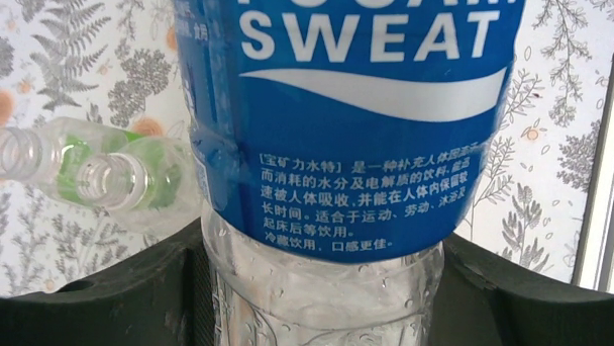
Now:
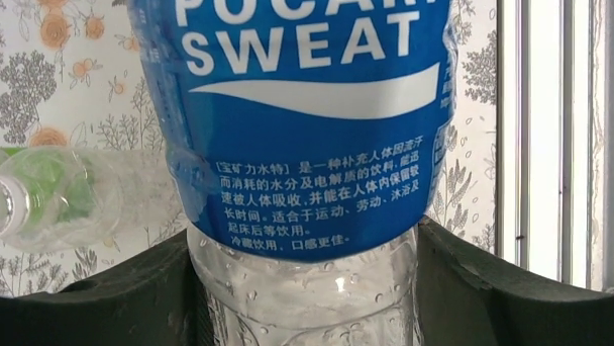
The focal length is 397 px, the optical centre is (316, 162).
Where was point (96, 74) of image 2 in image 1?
hidden
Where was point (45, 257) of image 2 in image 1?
[116, 235]
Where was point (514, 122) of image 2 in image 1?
[604, 215]
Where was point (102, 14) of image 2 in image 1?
hidden
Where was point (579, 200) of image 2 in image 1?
out of view
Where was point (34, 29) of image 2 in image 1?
[163, 31]
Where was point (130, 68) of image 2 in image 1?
hidden
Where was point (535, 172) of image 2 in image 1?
out of view
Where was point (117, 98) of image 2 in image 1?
hidden
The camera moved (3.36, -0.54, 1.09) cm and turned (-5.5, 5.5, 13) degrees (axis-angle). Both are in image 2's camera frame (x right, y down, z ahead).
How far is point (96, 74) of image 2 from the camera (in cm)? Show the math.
Match in image 1: hidden, so can't triangulate
Estimated depth ≈ 34.2 cm
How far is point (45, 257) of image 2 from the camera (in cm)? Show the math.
Match in image 1: (116, 235)
Lens distortion: small
Corrected for the turn = (116, 235) rotated by (5.5, -5.5, -13) degrees = (89, 248)
Shift in x = 89 − 45 = 44 px
Pixels from centre = 89 − 316 = -227 px
Depth = (focal length × move right − pixels from centre × move ahead) ÷ shift = (397 × 3.36 − (-227) × 1.09) ÷ 44 = (1333.92 − (-247.43)) ÷ 44 = 1581.35 ÷ 44 = 35.9 cm
